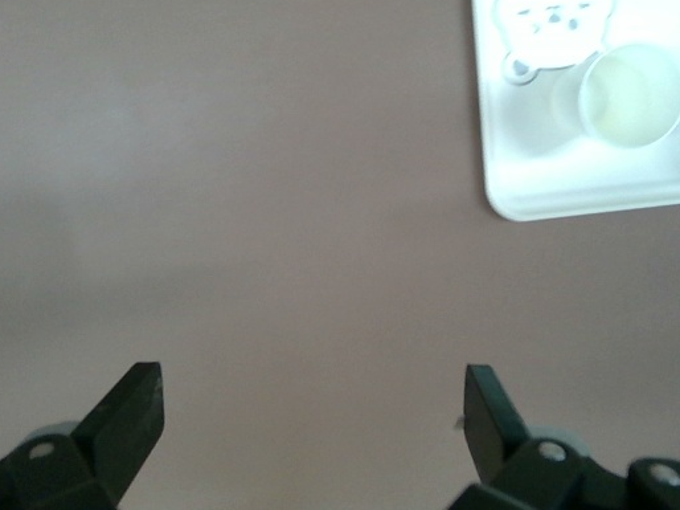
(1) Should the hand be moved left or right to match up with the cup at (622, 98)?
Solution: The cup at (622, 98) lies to the gripper's right.
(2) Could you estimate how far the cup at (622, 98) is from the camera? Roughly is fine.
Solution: The range from the camera to the cup at (622, 98) is 441 mm.
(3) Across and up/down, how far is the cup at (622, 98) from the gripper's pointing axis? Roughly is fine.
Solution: Aligning the claw with the cup at (622, 98) in the gripper frame takes 249 mm right and 123 mm up.
